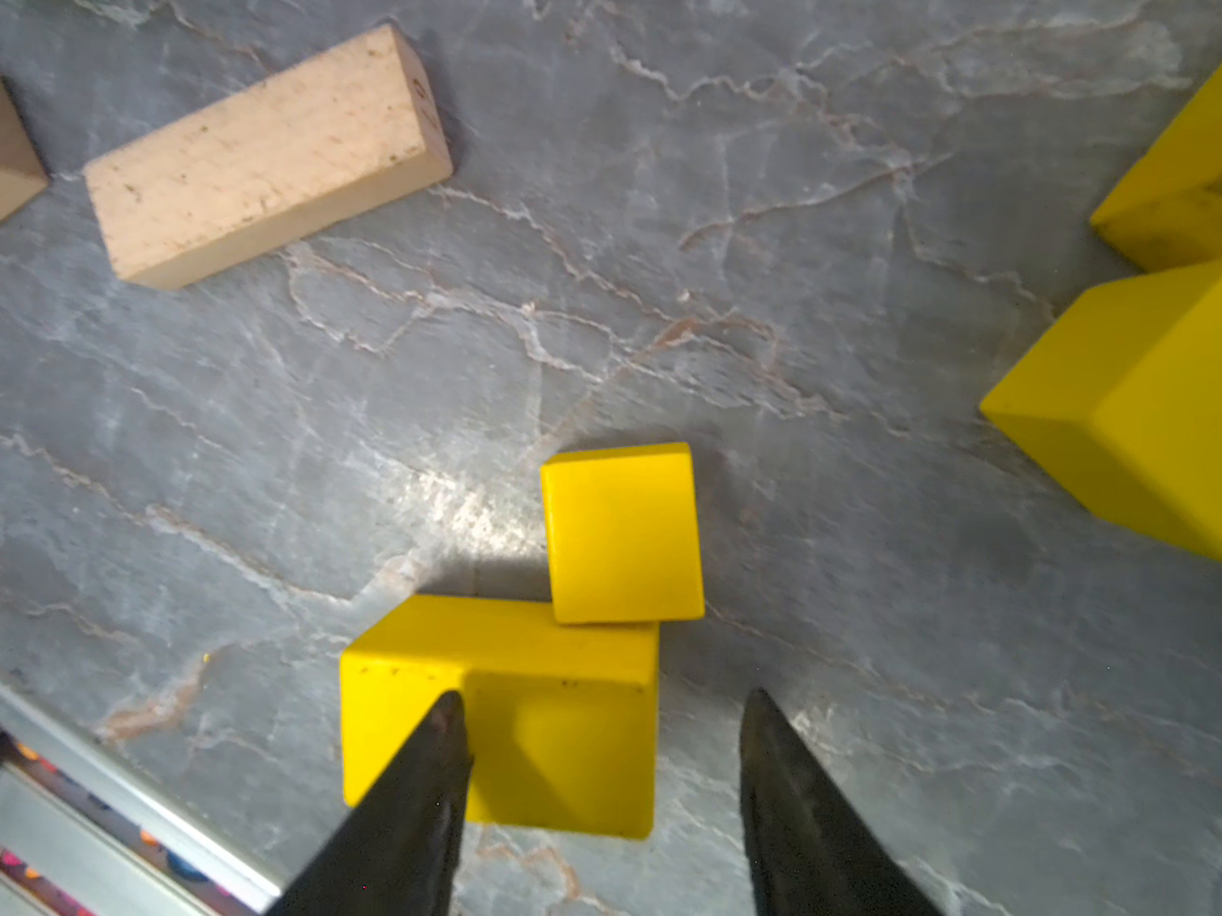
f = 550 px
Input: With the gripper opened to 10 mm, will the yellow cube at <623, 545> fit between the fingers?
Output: no
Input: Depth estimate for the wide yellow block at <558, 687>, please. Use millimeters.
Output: around 92 mm
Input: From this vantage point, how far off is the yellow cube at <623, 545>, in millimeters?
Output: around 104 mm
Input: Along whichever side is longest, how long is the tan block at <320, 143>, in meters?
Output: around 0.076 m
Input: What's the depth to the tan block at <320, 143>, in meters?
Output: around 0.109 m
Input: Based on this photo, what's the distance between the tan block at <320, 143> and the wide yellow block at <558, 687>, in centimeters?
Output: around 10.7 cm
